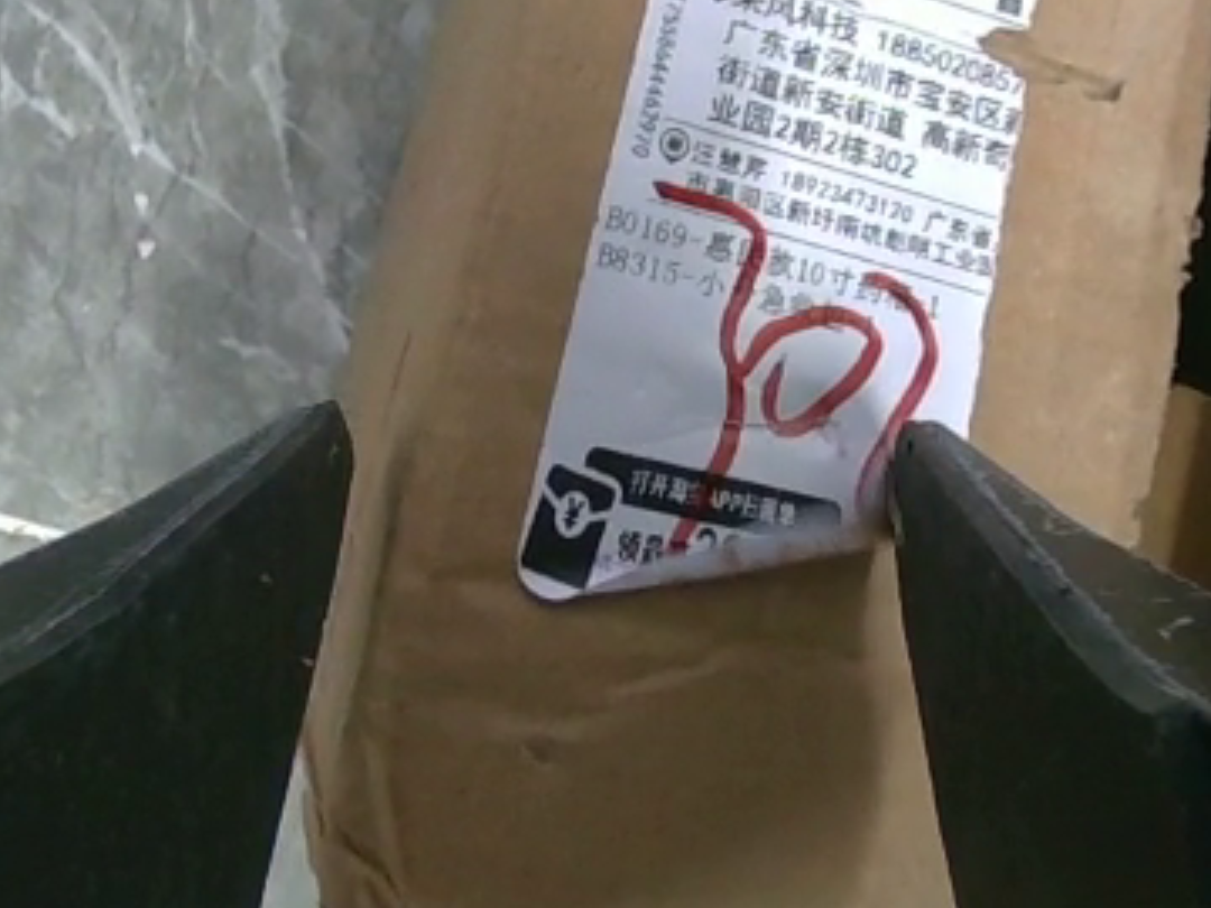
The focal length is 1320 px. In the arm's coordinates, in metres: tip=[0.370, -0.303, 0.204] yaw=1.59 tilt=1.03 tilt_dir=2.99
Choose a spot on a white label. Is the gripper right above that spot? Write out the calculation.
White label: pixel (788, 280)
Spot straight below the gripper: (616, 447)
Offset right in the picture ~ 0.019 m
Offset up in the picture ~ 0.020 m
Picture right, in the arm's axes = (cos(yaw), sin(yaw)) = (cos(1.59), sin(1.59)) = (-0.019, 1.000)
Picture up, in the arm's axes = (-sin(yaw), cos(yaw)) = (-1.000, -0.019)
Move = offset right * picture right + offset up * picture up = 0.019 * (-0.019, 1.000) + 0.020 * (-1.000, -0.019) = (-0.020, 0.019) m
New position = tip + move = (0.370, -0.303) + (-0.020, 0.019) = (0.350, -0.284) m
Distance to move = sqrt((-0.020)**2 + 0.019**2) = 0.028 m
Lined up (within 0.02 m)? 0.028 >= 0.02, so no
